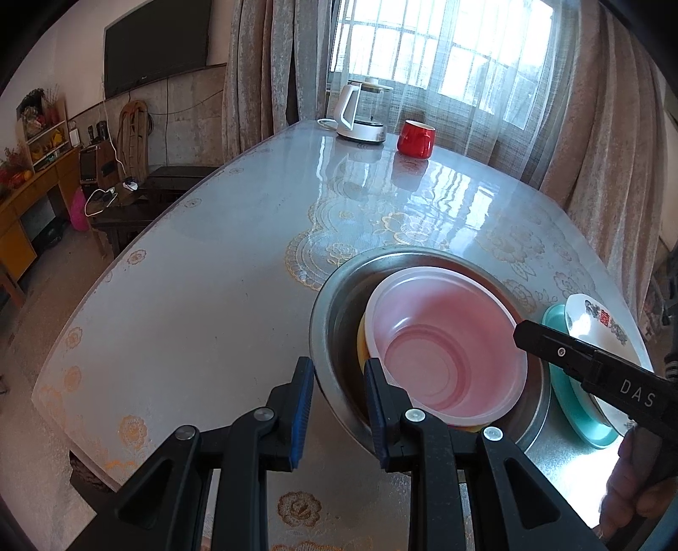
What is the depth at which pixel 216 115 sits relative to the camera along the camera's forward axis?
3.332 ft

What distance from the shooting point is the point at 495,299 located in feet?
0.558

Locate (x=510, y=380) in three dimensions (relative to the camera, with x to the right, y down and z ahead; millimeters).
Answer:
(116, 57, 139)

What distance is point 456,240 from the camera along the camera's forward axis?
0.331 meters

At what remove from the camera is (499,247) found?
1.125 feet

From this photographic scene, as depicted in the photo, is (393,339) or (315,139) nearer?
(393,339)

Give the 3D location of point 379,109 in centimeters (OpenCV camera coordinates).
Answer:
(17.7, -77.5, 87.1)

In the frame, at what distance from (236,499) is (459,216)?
0.445 metres

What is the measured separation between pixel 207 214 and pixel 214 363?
8.55 inches

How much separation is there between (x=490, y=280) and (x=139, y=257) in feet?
1.187

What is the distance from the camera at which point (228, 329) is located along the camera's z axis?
0.642 ft

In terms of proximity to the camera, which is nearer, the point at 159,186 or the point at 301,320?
the point at 301,320

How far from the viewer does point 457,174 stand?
549 mm

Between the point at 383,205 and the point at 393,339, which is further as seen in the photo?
the point at 383,205

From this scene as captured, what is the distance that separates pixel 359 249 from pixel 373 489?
0.231m

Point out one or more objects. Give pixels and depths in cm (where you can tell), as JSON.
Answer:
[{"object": "table", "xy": [204, 296], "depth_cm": 21.4}, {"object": "pink bowl", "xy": [444, 348], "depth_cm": 19.1}, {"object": "large metal basin", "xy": [334, 314], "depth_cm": 15.8}, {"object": "red cup", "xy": [416, 137], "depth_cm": 51.9}, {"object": "teal plate", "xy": [577, 409]}, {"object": "white kettle", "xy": [360, 112]}]

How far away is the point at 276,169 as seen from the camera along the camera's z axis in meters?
0.409

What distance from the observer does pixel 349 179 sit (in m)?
0.412
